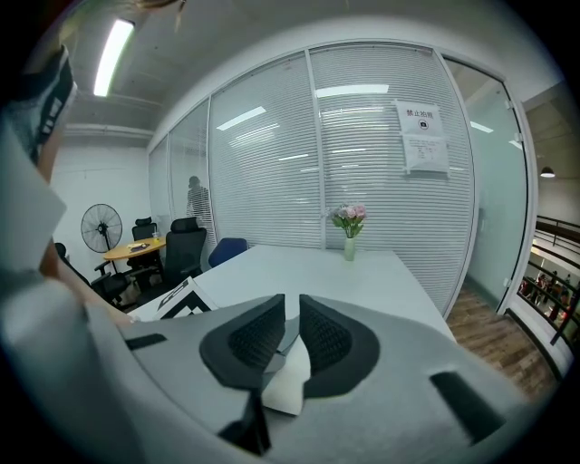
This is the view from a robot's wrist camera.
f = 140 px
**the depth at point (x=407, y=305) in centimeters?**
32.6

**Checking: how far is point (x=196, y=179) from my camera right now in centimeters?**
132.6

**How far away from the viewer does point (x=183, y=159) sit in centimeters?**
137.0

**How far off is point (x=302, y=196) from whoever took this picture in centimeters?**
92.3

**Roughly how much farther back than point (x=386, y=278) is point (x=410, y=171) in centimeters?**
13.5

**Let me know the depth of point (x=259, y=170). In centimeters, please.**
100.0

